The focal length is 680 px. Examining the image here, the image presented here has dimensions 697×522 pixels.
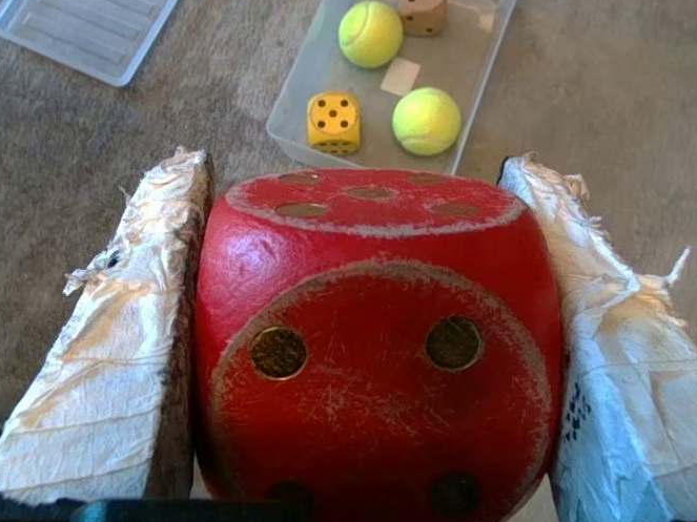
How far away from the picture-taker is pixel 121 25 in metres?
0.743

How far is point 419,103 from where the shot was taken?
2.159ft

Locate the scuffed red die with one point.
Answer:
[376,352]

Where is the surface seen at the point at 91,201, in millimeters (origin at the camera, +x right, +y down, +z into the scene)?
(-275, -64, 702)

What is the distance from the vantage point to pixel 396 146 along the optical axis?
0.701 m

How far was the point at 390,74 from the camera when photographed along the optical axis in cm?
72.4

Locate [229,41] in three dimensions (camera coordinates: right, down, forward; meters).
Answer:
(-0.135, -0.247, 0.740)

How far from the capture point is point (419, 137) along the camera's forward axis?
0.654 metres

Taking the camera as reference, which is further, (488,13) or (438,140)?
(488,13)

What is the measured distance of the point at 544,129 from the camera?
716mm

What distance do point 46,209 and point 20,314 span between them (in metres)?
0.114

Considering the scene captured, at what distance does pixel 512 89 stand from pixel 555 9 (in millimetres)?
110

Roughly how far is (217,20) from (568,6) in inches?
15.40

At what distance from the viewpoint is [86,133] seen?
28.24 inches

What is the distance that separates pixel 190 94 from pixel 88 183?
0.483 ft

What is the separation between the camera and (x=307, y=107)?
2.339ft

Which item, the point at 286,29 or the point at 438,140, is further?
the point at 286,29
